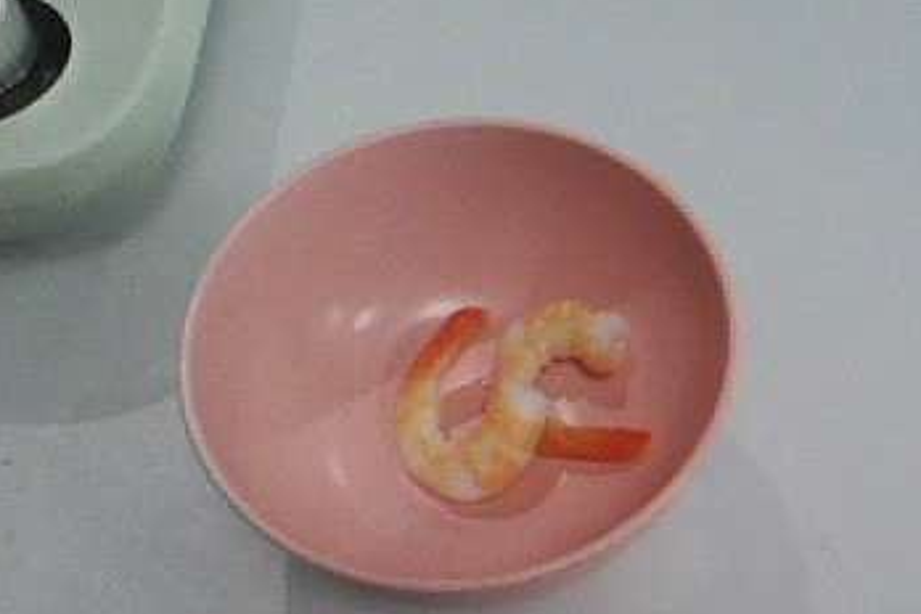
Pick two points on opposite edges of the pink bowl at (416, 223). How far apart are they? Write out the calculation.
Actual span ≈ 13.1 cm
Opposite edges: (183, 355), (734, 355)
Span in the image = 734 − 183 = 551 px
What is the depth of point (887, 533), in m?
0.349
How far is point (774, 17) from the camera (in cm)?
45.0
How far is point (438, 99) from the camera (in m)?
0.435
